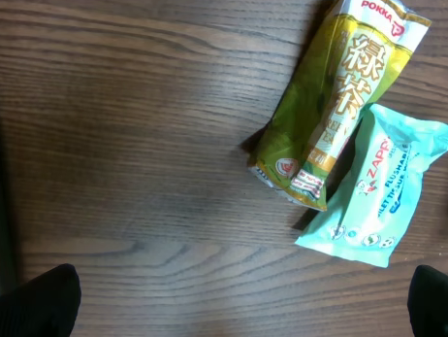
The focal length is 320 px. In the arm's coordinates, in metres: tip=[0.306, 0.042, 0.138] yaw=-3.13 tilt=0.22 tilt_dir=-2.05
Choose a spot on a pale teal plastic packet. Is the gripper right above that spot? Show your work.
Pale teal plastic packet: pixel (355, 232)
Spot straight below the gripper: (217, 164)
Offset right in the image ≈ 0.100 m
Offset up in the image ≈ -0.046 m
Image right, in the arm's axes = (cos(yaw), sin(yaw)) = (cos(-3.13), sin(-3.13)) = (-1.000, -0.012)
Image up, in the arm's axes = (-sin(yaw), cos(yaw)) = (0.012, -1.000)
Move = offset right · image right + offset up · image up = 0.100 · (-1.000, -0.012) + (-0.046) · (0.012, -1.000) = (-0.101, 0.045) m
Goal = tip + move = (0.306, 0.042) + (-0.101, 0.045) = (0.205, 0.087) m
Length of the move = √((-0.101)² + 0.045²) = 0.111 m
Lined up (within 0.02 m)? 0.111 ≥ 0.02, so no
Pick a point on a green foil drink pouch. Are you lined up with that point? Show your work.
Green foil drink pouch: pixel (369, 34)
Spot straight below the gripper: (217, 164)
Offset right in the image ≈ 0.082 m
Offset up in the image ≈ 0.086 m
Image right, in the arm's axes = (cos(yaw), sin(yaw)) = (cos(-3.13), sin(-3.13)) = (-1.000, -0.012)
Image up, in the arm's axes = (-sin(yaw), cos(yaw)) = (0.012, -1.000)
Move = offset right · image right + offset up · image up = 0.082 · (-1.000, -0.012) + 0.086 · (0.012, -1.000) = (-0.081, -0.087) m
Goal = tip + move = (0.306, 0.042) + (-0.081, -0.087) = (0.225, -0.045) m
Length of the move = √((-0.081)² + (-0.087)²) = 0.119 m
Lined up (within 0.02 m)? 0.119 ≥ 0.02, so no
